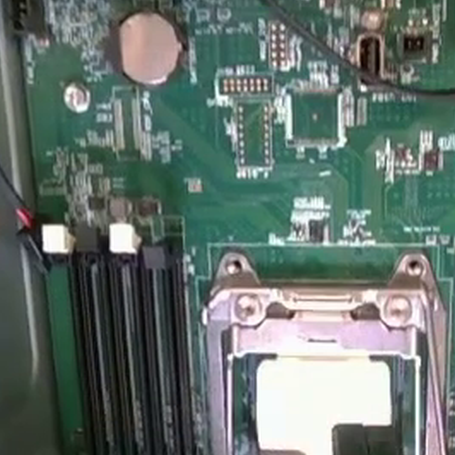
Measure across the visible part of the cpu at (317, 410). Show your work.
Real size ≈ 4.3 cm
Edges: (255, 410), (390, 410)
Size in pixels = 390 - 255 = 135 px
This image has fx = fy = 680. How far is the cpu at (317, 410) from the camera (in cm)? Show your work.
Distance from the camera = focal length × real size / size in pixels = 680 × 4.3 / 135 = 21.7 cm
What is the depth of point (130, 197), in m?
0.210
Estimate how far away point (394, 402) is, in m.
0.213
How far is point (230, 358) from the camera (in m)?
0.216
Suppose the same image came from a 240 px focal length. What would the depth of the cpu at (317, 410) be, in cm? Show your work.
Distance from the camera = focal length × real size / size in pixels = 240 × 4.3 / 135 = 7.6 cm
